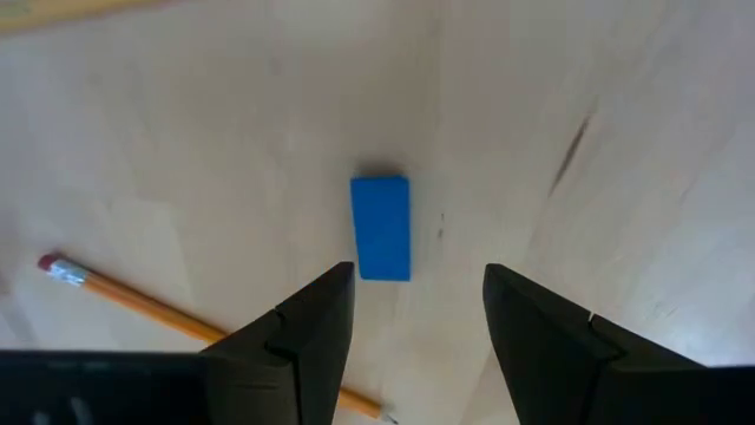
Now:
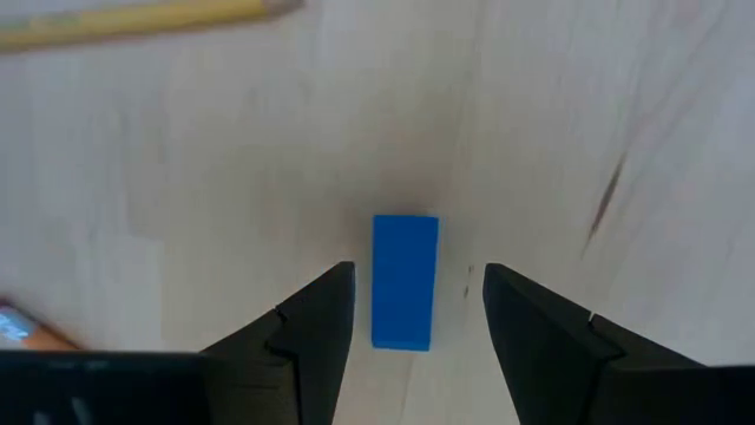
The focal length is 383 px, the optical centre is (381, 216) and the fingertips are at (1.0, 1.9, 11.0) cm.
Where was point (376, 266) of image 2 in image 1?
[357, 220]
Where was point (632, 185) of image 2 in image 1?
[600, 136]
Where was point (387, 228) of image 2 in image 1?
[363, 190]
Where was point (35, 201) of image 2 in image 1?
[50, 177]
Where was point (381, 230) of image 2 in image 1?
[358, 192]
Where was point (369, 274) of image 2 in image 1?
[352, 228]
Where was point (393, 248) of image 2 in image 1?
[368, 207]
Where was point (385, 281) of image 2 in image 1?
[364, 234]
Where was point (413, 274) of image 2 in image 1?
[388, 227]
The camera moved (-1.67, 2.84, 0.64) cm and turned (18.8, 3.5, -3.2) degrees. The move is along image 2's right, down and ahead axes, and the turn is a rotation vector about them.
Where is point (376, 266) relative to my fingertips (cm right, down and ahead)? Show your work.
In image 1: (357, 220)
Lens distortion: small
With the camera's turn undone = (357, 220) rotated by (-18.8, -3.5, 3.2) degrees = (327, 349)
Shift in y = 349 - 266 = 83 px
Pixels from centre = 349 - 216 = 133 px
Depth = (focal length * move down - pixels from centre * move ahead) / shift = (383 * 2.84 - 133 * 0.64) / 83 = (1087.72 - 85.12) / 83 = 1002.6 / 83 = 12.1 cm
Right of the camera = (x - centre x) * depth / focal length = (376 - 381) * 12.1 / 383 = -0.2 cm
Down from the camera = (y - centre y) * depth / focal length = (266 - 216) * 12.1 / 383 = 1.6 cm
From the fingertips = (right, down, depth) - fingertips = (-0.2, 1.6, 12.1) - (1.0, 1.9, 11.0) = (-1.2, -0.3, 1.1) cm
Between the fingers? maybe
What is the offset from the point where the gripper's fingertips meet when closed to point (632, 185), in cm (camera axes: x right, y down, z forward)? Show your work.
In image 1: (600, 136)
Lens distortion: small
With the camera's turn undone = (600, 136) rotated by (-18.8, -3.5, 3.2) degrees = (569, 275)
Shift in y = 275 - 185 = 90 px
Pixels from centre = 275 - 216 = 59 px
Depth = (focal length * move down - pixels from centre * move ahead) / shift = (383 * 2.84 - 59 * 0.64) / 90 = (1087.72 - 37.76) / 90 = 1049.96 / 90 = 11.7 cm
Right of the camera = (x - centre x) * depth / focal length = (632 - 381) * 11.7 / 383 = 7.7 cm
Down from the camera = (y - centre y) * depth / focal length = (185 - 216) * 11.7 / 383 = -0.9 cm
From the fingertips = (right, down, depth) - fingertips = (7.7, -0.9, 11.7) - (1.0, 1.9, 11.0) = (6.7, -2.8, 0.7) cm
Between the fingers? no
